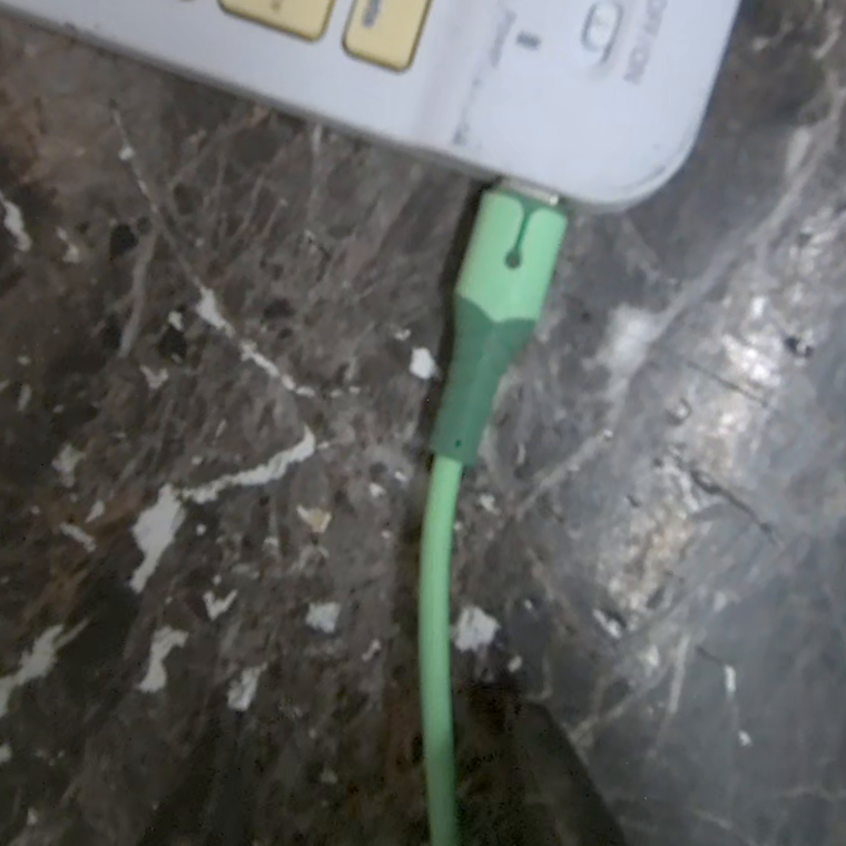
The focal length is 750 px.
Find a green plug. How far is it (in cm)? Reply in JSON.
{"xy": [521, 228], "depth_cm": 9.3}
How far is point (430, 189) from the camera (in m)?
0.099
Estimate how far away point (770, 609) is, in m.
0.096
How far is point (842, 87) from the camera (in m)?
0.096
